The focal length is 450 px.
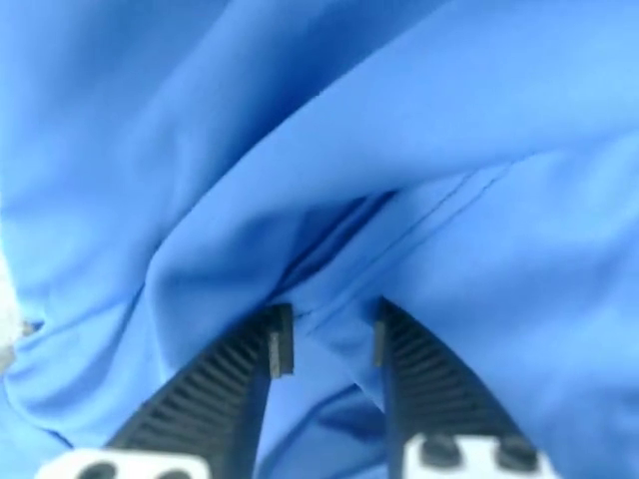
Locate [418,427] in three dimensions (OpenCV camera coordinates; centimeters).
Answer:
(1.9, 3.4, 8.3)

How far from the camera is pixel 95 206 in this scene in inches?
4.58

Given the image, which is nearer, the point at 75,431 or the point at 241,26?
the point at 241,26

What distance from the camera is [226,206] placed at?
11.1 centimetres

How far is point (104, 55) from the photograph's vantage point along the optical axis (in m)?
0.105

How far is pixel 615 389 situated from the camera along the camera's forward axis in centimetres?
12.6

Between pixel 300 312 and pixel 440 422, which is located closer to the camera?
pixel 440 422

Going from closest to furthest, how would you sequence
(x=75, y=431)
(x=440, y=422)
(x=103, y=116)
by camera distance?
1. (x=440, y=422)
2. (x=103, y=116)
3. (x=75, y=431)

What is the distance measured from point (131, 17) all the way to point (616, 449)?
0.566 ft

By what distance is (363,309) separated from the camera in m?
0.124

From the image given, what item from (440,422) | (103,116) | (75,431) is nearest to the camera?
(440,422)

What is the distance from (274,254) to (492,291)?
0.196 feet

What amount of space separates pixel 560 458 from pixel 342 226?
0.095 meters

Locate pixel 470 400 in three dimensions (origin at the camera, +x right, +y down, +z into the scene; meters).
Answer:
(0.030, 0.032, 0.090)

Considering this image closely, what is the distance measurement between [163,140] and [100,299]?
4.8 centimetres

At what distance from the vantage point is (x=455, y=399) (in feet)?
0.296

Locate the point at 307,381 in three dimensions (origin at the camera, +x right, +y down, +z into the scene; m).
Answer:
(-0.003, 0.041, 0.131)

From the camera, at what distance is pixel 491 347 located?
0.410 ft

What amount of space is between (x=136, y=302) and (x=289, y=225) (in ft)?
0.161

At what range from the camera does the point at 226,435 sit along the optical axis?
84 millimetres

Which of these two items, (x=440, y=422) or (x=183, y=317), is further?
(x=183, y=317)

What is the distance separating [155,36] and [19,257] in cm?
7.1

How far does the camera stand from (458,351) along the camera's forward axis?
0.126m
